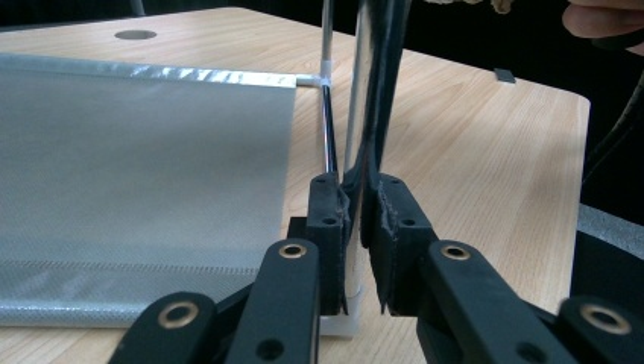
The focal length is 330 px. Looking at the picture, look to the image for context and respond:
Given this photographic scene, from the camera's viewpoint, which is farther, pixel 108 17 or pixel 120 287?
pixel 108 17

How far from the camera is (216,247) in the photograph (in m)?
0.162

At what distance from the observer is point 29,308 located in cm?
12.7

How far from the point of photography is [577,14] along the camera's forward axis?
7.06 inches

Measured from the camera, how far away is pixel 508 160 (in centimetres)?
25.6

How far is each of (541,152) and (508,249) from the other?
0.137 meters

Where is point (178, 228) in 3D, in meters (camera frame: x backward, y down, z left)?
(-0.170, 0.024, 0.075)

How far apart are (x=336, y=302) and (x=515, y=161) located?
0.233 m

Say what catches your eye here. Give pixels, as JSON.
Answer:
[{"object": "upright chrome post", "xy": [368, 91]}]

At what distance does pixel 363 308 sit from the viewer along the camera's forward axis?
0.139 meters

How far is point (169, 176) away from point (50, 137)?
3.91 inches

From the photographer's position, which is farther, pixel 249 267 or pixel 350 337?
pixel 249 267

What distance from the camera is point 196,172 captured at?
209mm

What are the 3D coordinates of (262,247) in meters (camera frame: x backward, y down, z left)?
(-0.165, 0.033, 0.030)

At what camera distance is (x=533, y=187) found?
0.229 m

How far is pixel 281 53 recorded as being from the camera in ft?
1.375

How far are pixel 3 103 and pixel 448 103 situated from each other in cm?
38.8

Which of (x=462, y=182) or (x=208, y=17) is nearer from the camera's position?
(x=462, y=182)
